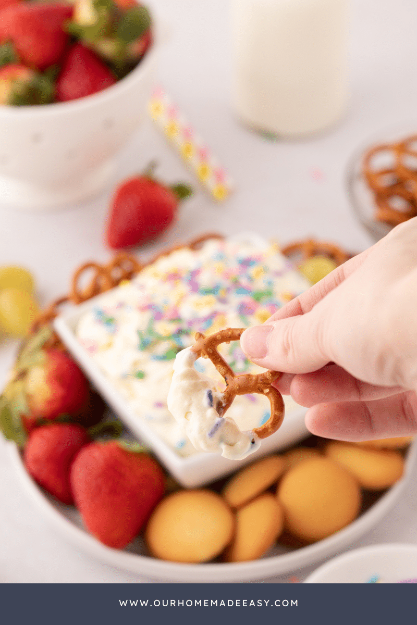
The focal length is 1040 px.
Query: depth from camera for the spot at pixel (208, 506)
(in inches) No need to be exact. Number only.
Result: 18
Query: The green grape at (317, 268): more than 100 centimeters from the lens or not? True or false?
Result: False
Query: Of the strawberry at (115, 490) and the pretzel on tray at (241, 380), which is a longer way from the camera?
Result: strawberry
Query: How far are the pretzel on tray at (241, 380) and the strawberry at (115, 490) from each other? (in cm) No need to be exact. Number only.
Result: 12
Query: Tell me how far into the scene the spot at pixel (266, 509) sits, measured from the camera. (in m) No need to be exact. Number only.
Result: 0.46
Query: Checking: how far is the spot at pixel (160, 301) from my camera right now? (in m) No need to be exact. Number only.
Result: 0.51
